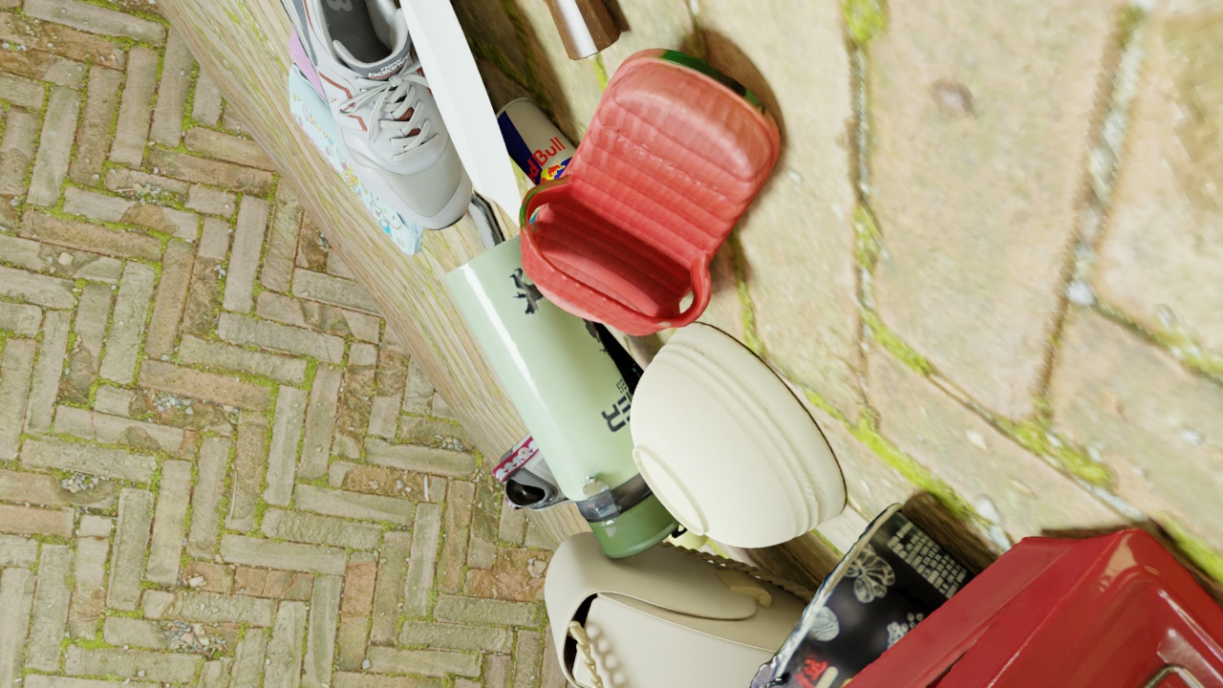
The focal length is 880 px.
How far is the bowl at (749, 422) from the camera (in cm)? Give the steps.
Opposite edges: (662, 347), (810, 531)
Real size across the view ≈ 14.7 cm
Size in pixels = √((810 - 662)² + (531 - 347)²) = 236 px
Distance = focal length · real size / size in pixels = 880 · 14.7 / 236 = 54.8 cm
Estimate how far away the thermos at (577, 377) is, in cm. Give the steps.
Opposite edges: (509, 238), (628, 557)
Real size across the view ≈ 23.4 cm
Size in pixels = √((628 - 509)² + (557 - 238)²) = 340 px
Distance = focal length · real size / size in pixels = 880 · 23.4 / 340 = 60.6 cm
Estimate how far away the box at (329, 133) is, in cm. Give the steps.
Opposite edges: (289, 47), (420, 250)
Real size across the view ≈ 22.0 cm
Size in pixels = √((420 - 289)² + (250 - 47)²) = 242 px
Distance = focal length · real size / size in pixels = 880 · 22.0 / 242 = 80.0 cm
